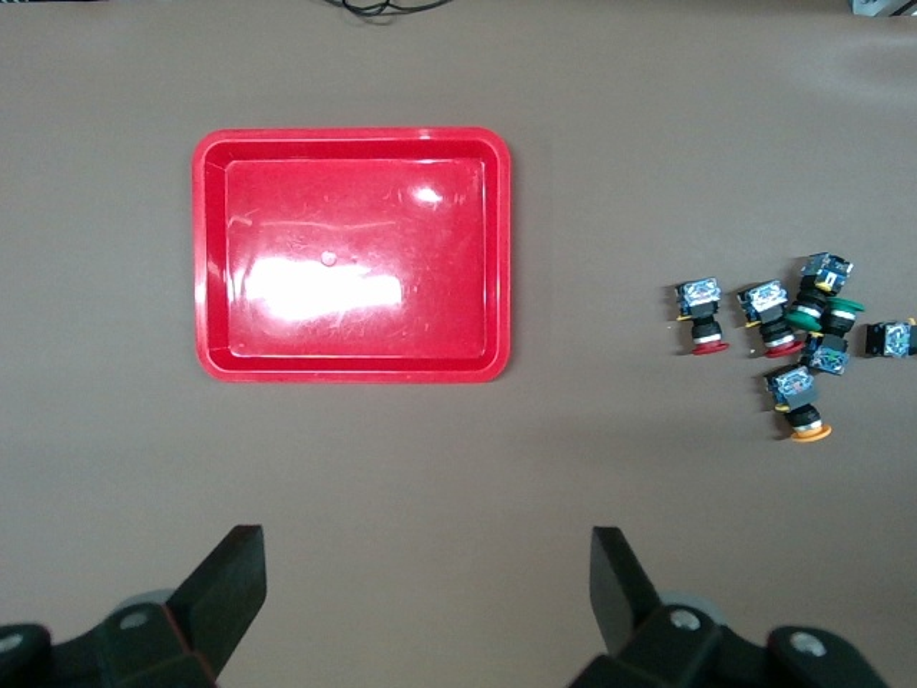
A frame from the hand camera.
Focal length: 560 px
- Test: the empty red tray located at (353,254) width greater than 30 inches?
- No
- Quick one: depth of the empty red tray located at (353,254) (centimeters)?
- Its depth is about 60.6 centimeters.
